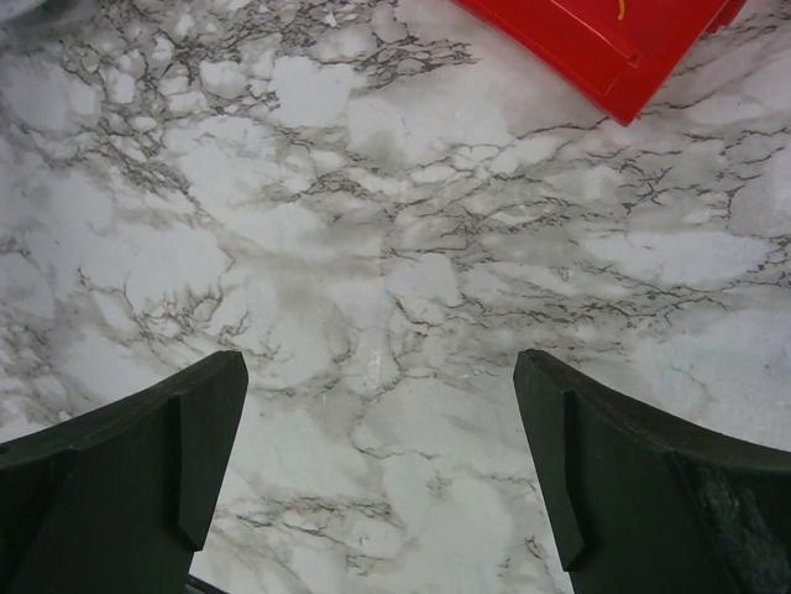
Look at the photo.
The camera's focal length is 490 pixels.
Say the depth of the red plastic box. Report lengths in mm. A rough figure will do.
187 millimetres
